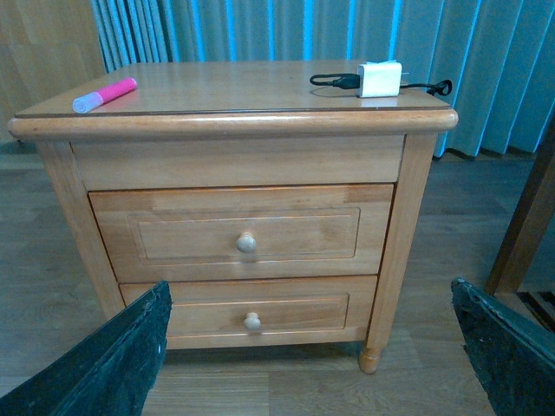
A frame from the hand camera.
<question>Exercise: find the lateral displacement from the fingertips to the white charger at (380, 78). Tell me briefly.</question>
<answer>Probably 11.2 cm to the right.</answer>
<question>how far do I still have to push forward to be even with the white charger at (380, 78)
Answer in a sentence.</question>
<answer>It's 35.9 cm.</answer>
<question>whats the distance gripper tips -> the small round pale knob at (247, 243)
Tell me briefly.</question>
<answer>34.8 cm, roughly.</answer>
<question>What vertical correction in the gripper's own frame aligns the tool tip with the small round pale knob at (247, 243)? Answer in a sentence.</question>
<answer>The gripper should go 18.7 cm down.</answer>
